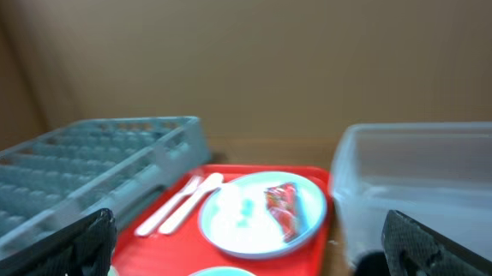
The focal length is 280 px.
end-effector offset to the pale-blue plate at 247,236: 0.4 centimetres to the left; 23.3 centimetres down; 21.1 centimetres forward
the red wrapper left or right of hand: Right
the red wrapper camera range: 44.4 centimetres
